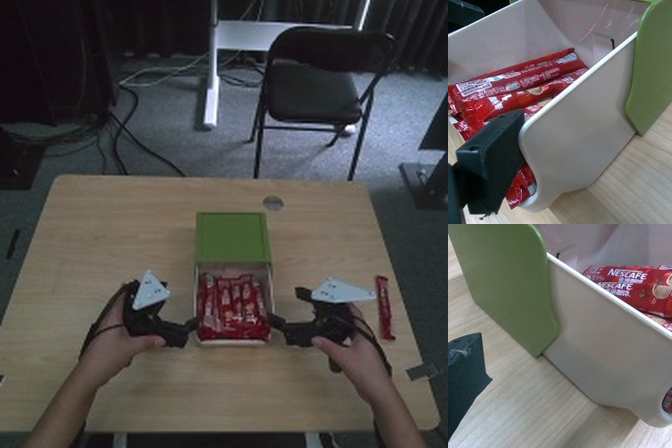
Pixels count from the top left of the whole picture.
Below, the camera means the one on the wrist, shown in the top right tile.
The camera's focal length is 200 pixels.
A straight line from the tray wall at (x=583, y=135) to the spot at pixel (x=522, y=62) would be 5.0 inches long.
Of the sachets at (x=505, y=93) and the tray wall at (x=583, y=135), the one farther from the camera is the sachets.
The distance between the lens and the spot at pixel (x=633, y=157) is 7.3 inches.
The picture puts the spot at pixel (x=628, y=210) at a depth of 6.1 inches.
